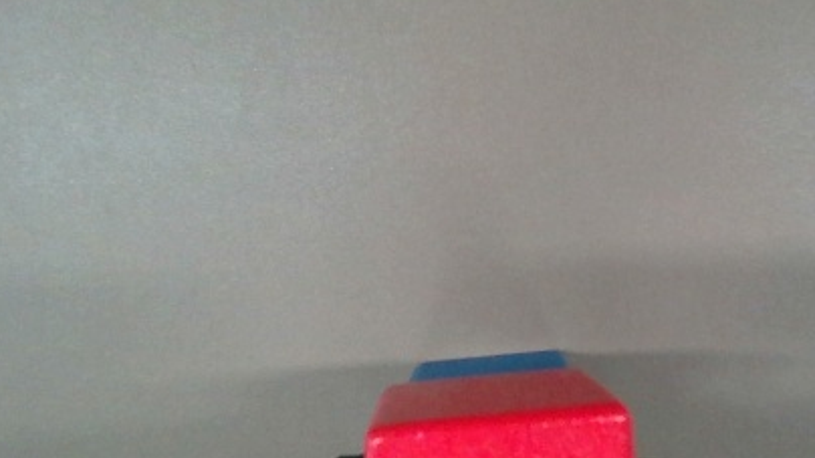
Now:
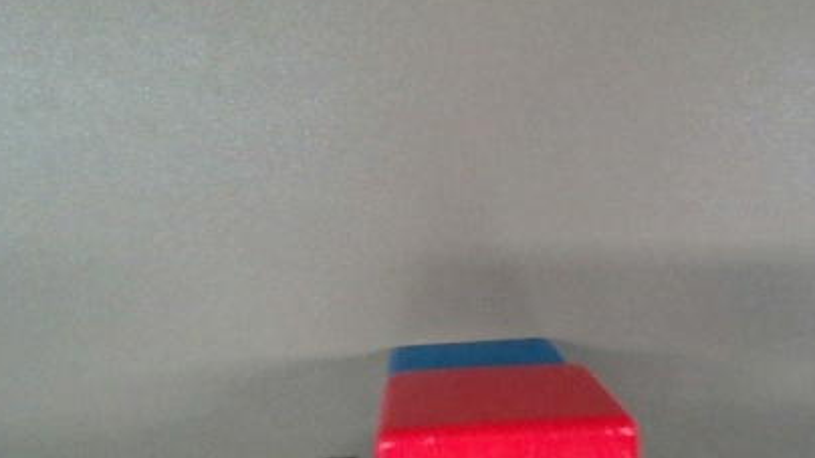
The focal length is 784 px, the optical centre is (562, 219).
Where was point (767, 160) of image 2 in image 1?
[768, 171]
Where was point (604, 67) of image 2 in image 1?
[604, 92]
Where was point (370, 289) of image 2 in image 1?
[394, 309]
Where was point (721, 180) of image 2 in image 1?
[723, 193]
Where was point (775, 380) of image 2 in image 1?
[787, 384]
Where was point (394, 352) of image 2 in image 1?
[418, 367]
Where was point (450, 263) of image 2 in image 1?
[467, 282]
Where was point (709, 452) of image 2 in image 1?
[723, 456]
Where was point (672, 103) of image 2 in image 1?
[672, 122]
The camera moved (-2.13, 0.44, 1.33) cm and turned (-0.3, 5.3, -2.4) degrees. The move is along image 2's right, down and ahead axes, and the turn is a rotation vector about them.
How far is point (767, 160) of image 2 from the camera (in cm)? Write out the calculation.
Same point in image 1: (768, 171)
Lens distortion: small
Without the rotation = (768, 171) rotated by (0.3, -5.3, 2.4) degrees = (694, 175)
Shift in x = 694 - 767 = -73 px
Pixels from centre = 694 - 562 = 132 px
Depth = (focal length × move right - pixels from centre × move ahead) / shift = (784 × (-2.13) - 132 × 1.33) / (-73) = (-1669.92 - 175.56) / (-73) = -1845.48 / (-73) = 25.3 cm
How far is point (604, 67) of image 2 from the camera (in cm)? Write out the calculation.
Same point in image 1: (604, 92)
Lens distortion: small
Without the rotation = (604, 92) rotated by (0.3, -5.3, 2.4) degrees = (537, 88)
Shift in x = 537 - 604 = -67 px
Pixels from centre = 537 - 562 = -25 px
Depth = (focal length × move right - pixels from centre × move ahead) / shift = (784 × (-2.13) - (-25) × 1.33) / (-67) = (-1669.92 - (-33.25)) / (-67) = -1636.67 / (-67) = 24.4 cm
